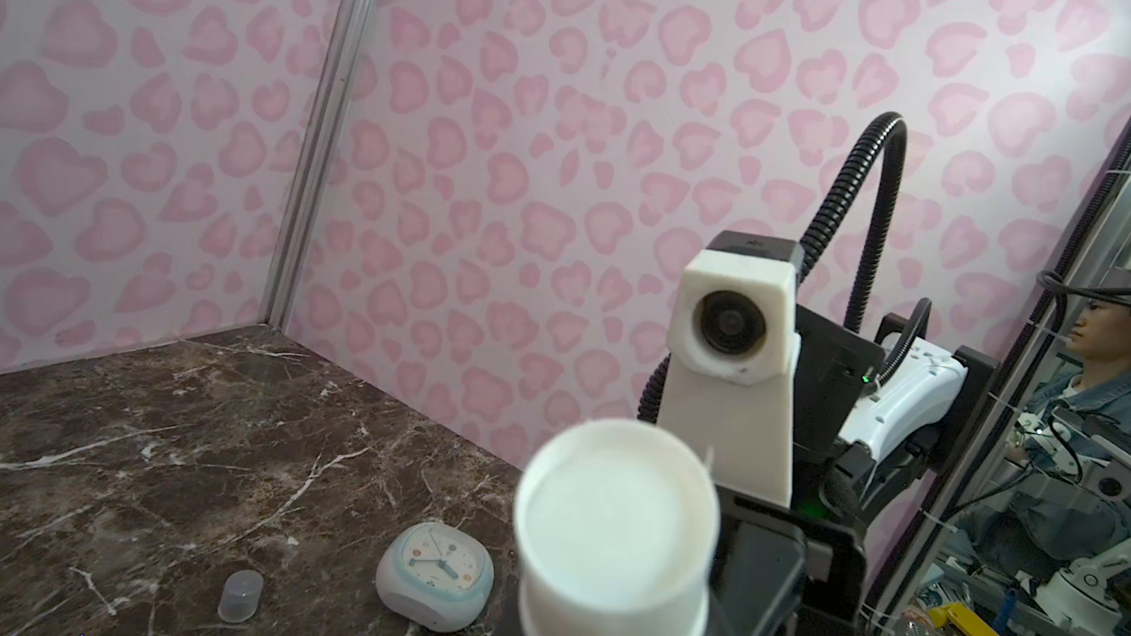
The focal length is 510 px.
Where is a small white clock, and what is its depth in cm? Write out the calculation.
Position in the image: (435, 576)
Edge pixels: (386, 549), (487, 602)
Apparent size = √((487 − 386)² + (602 − 549)²) = 114 px
True size ≈ 10.3 cm
Depth = focal length × true size ÷ apparent size = 510 × 10.3 ÷ 114 = 46.1 cm
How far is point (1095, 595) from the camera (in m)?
1.026
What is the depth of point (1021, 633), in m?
1.005
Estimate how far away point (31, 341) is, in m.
0.554
